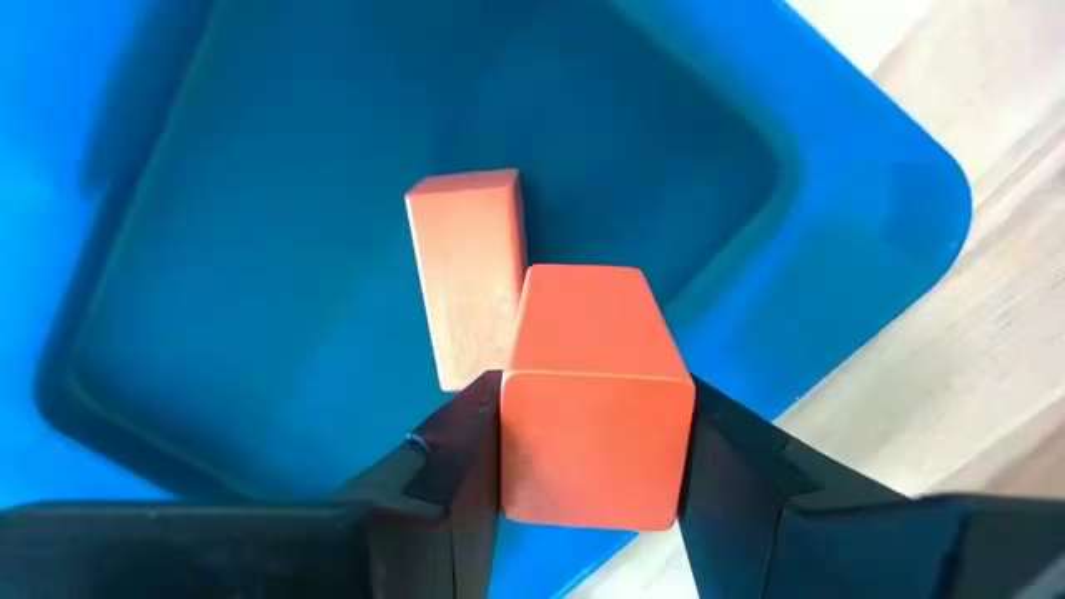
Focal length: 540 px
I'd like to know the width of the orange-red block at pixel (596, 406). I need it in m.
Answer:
0.030 m
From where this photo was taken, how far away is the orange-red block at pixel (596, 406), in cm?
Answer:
8.6 cm
